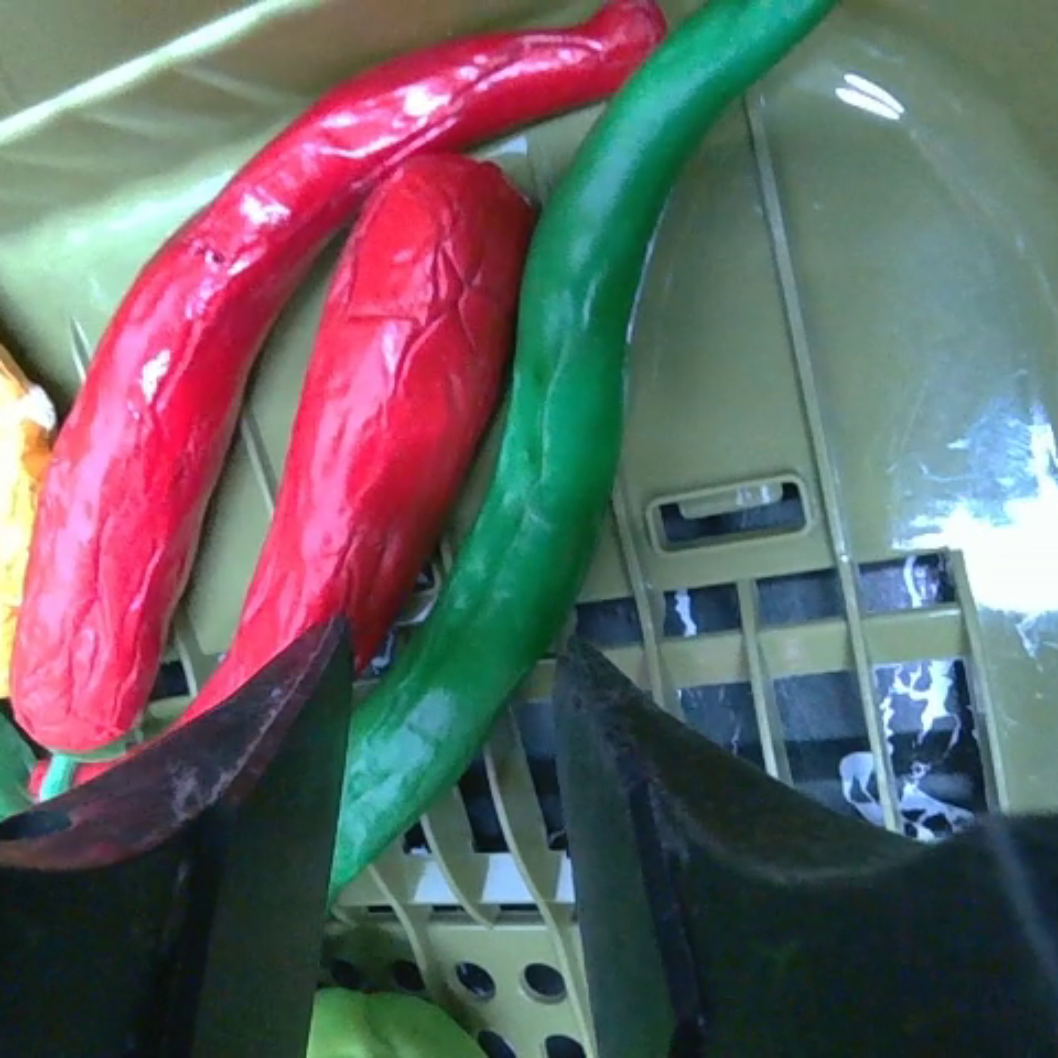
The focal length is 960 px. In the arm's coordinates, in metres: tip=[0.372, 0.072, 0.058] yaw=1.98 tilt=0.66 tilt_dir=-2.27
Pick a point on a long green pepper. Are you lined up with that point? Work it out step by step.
Long green pepper: at (422, 721)
Spot straight below the gripper: (448, 658)
Gap right in the image ≈ -0.003 m
Gap up in the image ≈ -0.009 m
Image right, in the arm's axes = (cos(yaw), sin(yaw)) = (cos(1.98), sin(1.98)) = (-0.398, 0.917)
Image up, in the arm's axes = (-sin(yaw), cos(yaw)) = (-0.917, -0.398)
Move = gap right * image right + gap up * image up = -0.003 * (-0.398, 0.917) + (-0.009) * (-0.917, -0.398) = (0.009, 0.001) m
New position = tip + move = (0.372, 0.072) + (0.009, 0.001) = (0.381, 0.073) m
Distance to move = sqrt(0.009^2 + 0.001^2) = 0.009 m
Lined up (within 0.02 m)? 0.009 < 0.02, so yes
